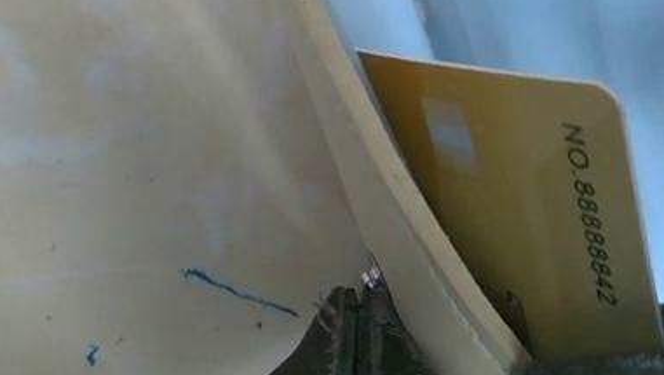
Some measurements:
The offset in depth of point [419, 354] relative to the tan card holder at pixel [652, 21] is -3.1cm.
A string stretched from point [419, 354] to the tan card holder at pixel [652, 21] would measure 8.0cm.
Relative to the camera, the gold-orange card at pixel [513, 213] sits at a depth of 9.2cm.
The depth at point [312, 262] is 15.0cm.
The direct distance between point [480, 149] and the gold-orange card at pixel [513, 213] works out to 0.9cm.
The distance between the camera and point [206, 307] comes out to 14.3cm.
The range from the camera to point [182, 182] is 14.2cm.
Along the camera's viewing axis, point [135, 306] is 13.9cm out.
